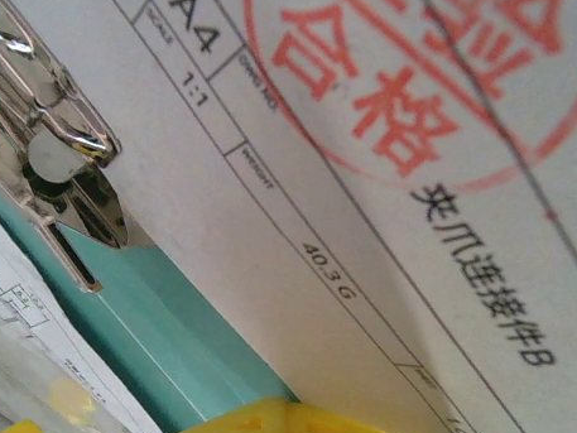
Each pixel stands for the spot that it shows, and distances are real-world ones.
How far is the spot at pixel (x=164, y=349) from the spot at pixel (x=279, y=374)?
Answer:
About 33 millimetres
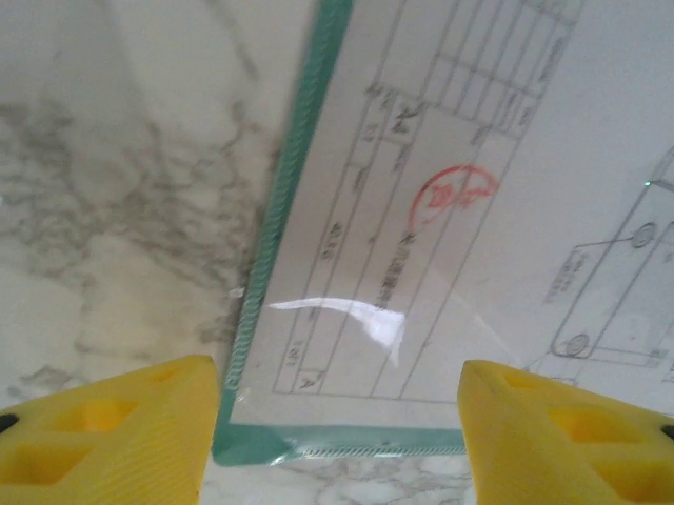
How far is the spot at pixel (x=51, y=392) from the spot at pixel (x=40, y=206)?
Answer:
About 45 millimetres
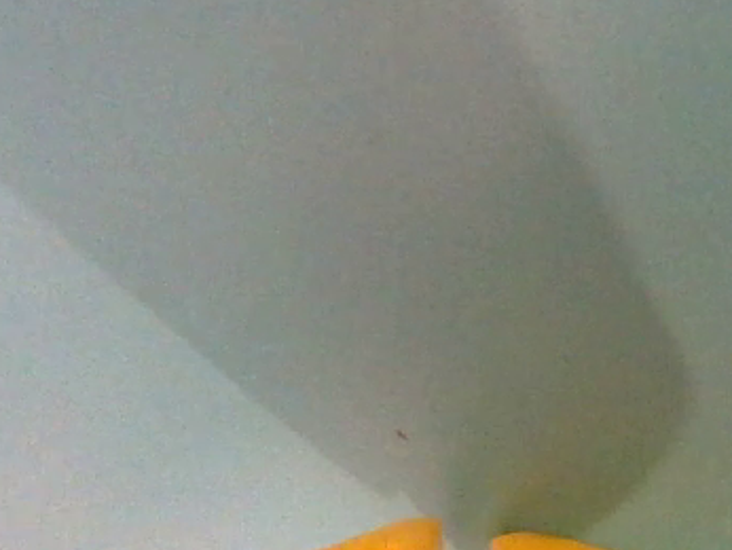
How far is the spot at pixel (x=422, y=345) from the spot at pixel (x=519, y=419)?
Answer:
About 12 millimetres
